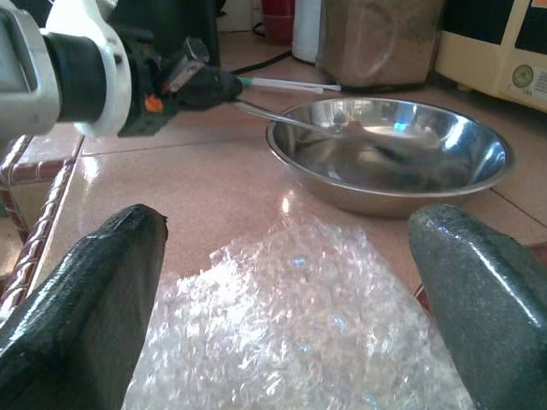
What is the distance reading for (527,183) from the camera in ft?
0.891

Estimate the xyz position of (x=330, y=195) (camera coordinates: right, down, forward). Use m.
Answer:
(0.035, -0.006, 0.232)

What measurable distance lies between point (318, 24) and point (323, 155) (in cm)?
30.9

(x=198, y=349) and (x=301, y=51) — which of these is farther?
(x=301, y=51)

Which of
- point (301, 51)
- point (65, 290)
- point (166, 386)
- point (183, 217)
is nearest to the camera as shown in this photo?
point (65, 290)

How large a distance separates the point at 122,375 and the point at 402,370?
8.3cm

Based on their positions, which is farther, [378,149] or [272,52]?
[272,52]

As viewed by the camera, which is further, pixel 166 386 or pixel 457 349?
pixel 166 386

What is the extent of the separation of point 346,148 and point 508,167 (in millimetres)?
122

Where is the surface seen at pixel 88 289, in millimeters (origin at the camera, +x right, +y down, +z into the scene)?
(-31, 14, 62)

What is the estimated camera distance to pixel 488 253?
7.1 centimetres

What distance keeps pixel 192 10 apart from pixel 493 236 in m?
0.379

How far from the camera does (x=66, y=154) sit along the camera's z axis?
0.329m

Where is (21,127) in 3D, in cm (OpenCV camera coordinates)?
(-12.5, -3.9, 18.4)

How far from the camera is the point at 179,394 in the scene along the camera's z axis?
109mm

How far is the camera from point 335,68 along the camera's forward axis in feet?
1.465

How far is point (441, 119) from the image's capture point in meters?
0.300

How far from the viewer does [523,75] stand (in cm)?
33.2

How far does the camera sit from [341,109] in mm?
324

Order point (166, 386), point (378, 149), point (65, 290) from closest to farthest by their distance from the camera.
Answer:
1. point (65, 290)
2. point (166, 386)
3. point (378, 149)

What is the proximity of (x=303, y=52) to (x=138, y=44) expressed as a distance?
38.6cm

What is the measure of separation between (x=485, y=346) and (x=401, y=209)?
159 millimetres

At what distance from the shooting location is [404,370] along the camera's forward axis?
114 mm
